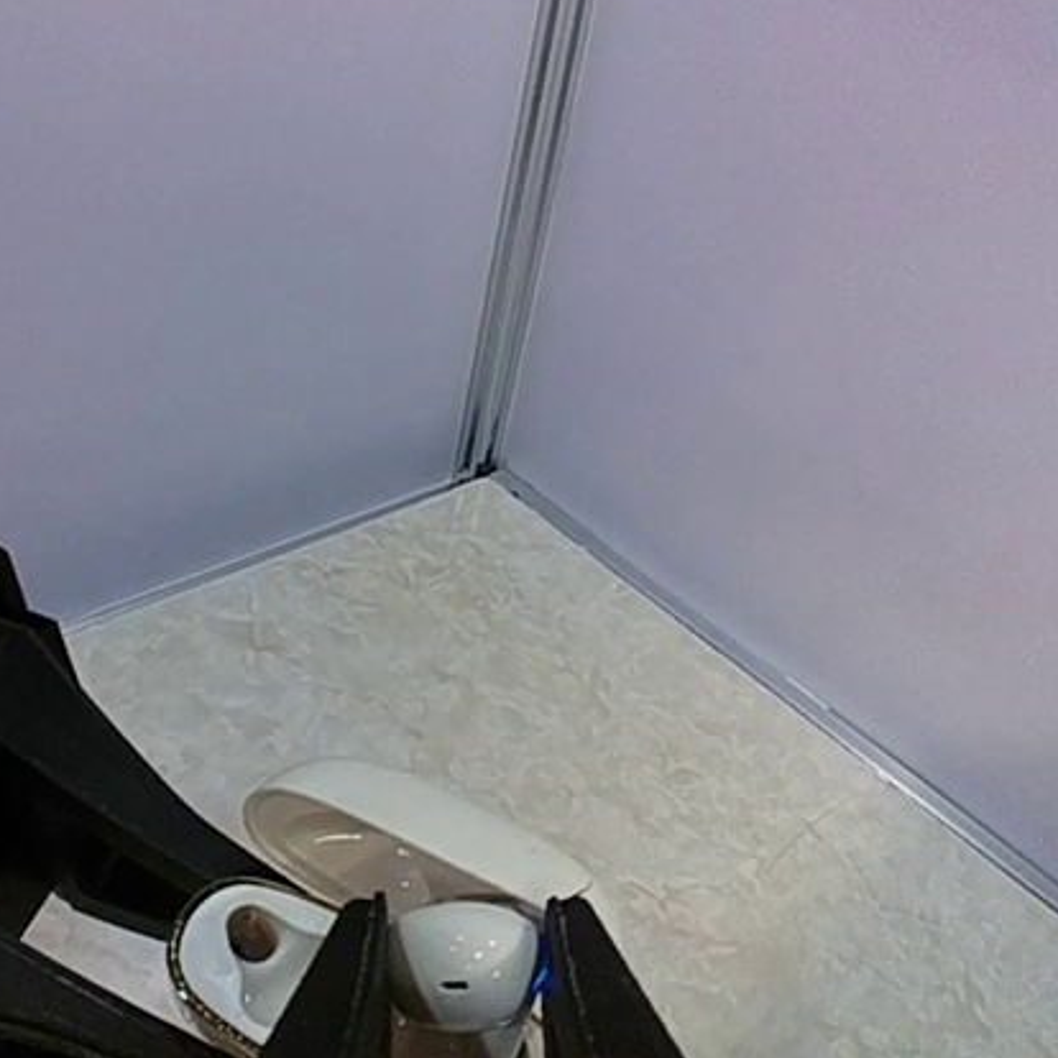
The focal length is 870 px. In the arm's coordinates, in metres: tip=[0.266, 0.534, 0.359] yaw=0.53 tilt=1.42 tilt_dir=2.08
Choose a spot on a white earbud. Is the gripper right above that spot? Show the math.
White earbud: pixel (463, 957)
Spot straight below the gripper: (463, 936)
Gap right in the picture ≈ -0.001 m
Gap up in the picture ≈ -0.006 m
Picture right, in the arm's axes = (cos(yaw), sin(yaw)) = (cos(0.53), sin(0.53)) = (0.863, 0.506)
Picture up, in the arm's axes = (-sin(yaw), cos(yaw)) = (-0.506, 0.863)
Move = gap right · picture right + gap up · picture up = -0.001 · (0.863, 0.506) + (-0.006) · (-0.506, 0.863) = (0.002, -0.006) m
New position = tip + move = (0.266, 0.534) + (0.002, -0.006) = (0.268, 0.528) m
Distance to move = √(0.002² + (-0.006)²) = 0.006 m
Lined up (within 0.02 m)? 0.006 < 0.02, so yes
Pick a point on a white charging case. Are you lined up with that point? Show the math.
White charging case: pixel (351, 829)
Spot straight below the gripper: (463, 936)
Gap right in the picture ≈ -0.014 m
Gap up in the picture ≈ 0.013 m
Picture right, in the arm's axes = (cos(yaw), sin(yaw)) = (cos(0.53), sin(0.53)) = (0.863, 0.506)
Picture up, in the arm's axes = (-sin(yaw), cos(yaw)) = (-0.506, 0.863)
Move = gap right · picture right + gap up · picture up = -0.014 · (0.863, 0.506) + 0.013 · (-0.506, 0.863) = (-0.019, 0.004) m
New position = tip + move = (0.266, 0.534) + (-0.019, 0.004) = (0.247, 0.538) m
Distance to move = √((-0.019)² + 0.004²) = 0.019 m
Lined up (within 0.02 m)? 0.019 < 0.02, so yes
